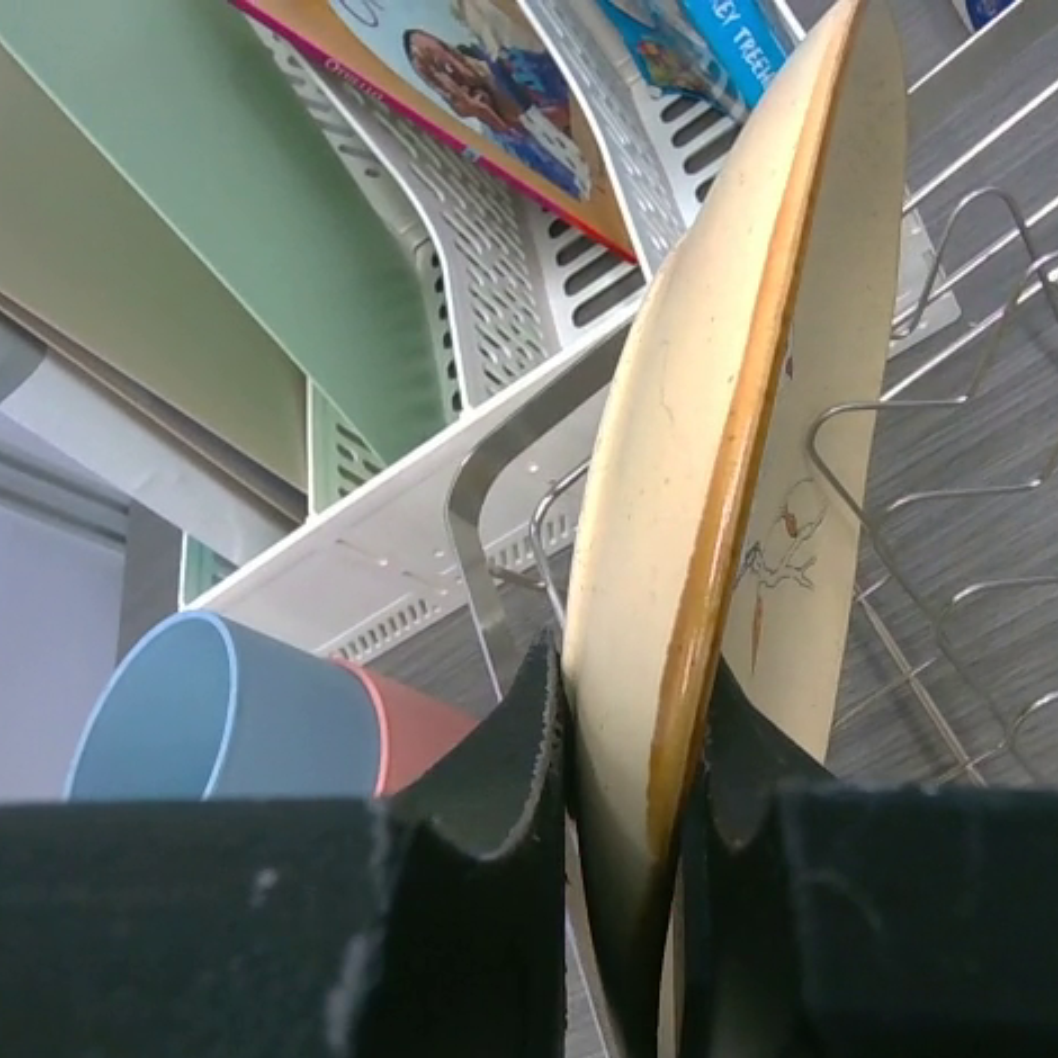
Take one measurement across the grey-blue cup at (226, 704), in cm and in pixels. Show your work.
Real size ~ 8.0 cm
Endpoints: (96, 707), (373, 702)
Size in pixels = sqrt((373 - 96)**2 + (707 - 702)**2) = 277 px
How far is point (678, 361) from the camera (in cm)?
9.8
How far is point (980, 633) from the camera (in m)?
0.276
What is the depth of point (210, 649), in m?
0.254
